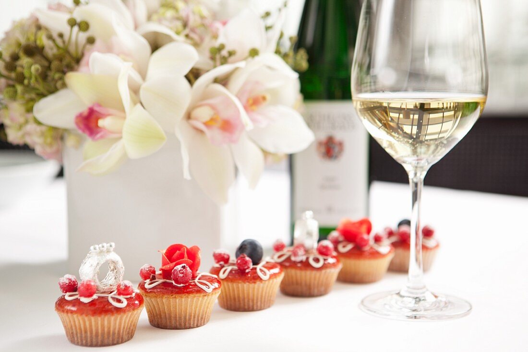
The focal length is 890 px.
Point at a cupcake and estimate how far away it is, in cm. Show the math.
Position in the image: (99, 302)
Edges: (97, 346), (101, 243)
Span in pixels = √((101 - 97)² + (346 - 243)²) = 103 px
Actual span ≈ 6.2 cm
Depth = focal length × actual span / span in pixels = 890 × 6.2 / 103 = 53.6 cm
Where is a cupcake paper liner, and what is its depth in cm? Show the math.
Position in the image: (100, 327)
Edges: (64, 330), (136, 324)
Span in pixels = √((136 - 64)² + (330 - 324)²) = 72 px
Actual span ≈ 4.4 cm
Depth = focal length × actual span / span in pixels = 890 × 4.4 / 72 = 54.4 cm
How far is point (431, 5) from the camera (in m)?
0.592
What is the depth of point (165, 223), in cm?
69.0
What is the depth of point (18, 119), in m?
0.681
